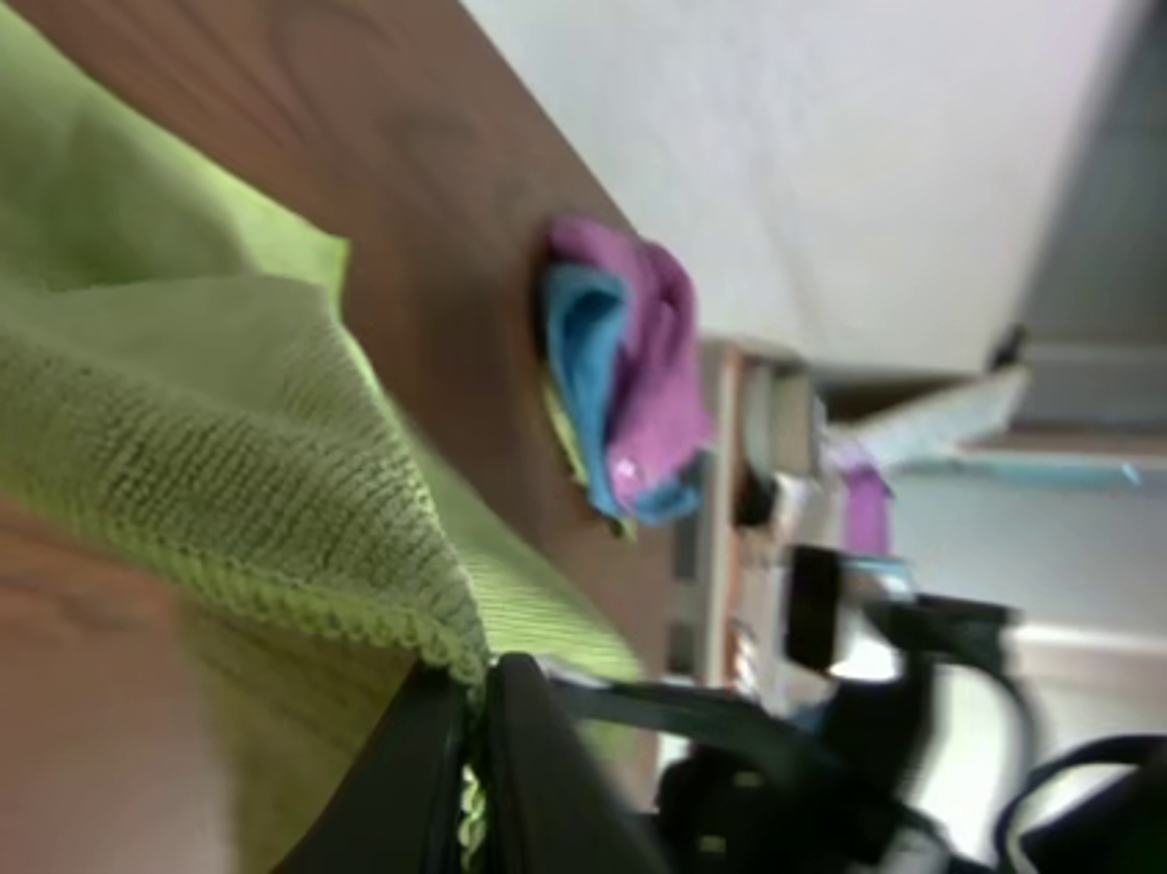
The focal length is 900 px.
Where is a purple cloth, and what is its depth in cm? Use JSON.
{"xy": [660, 428], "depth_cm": 71.3}
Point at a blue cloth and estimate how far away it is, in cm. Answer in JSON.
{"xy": [586, 296], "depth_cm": 62.8}
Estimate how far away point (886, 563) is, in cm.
28.9
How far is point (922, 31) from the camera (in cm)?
58.5
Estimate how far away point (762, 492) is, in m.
1.44
